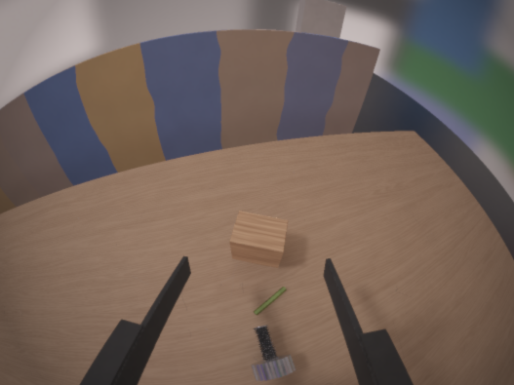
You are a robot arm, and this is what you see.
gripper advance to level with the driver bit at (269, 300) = 42 mm.
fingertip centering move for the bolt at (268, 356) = 9 mm right, 91 mm down.
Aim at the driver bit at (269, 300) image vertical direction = Down.
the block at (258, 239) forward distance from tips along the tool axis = 62 mm.
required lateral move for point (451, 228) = Right.
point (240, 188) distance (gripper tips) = 176 mm.
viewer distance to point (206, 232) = 256 mm.
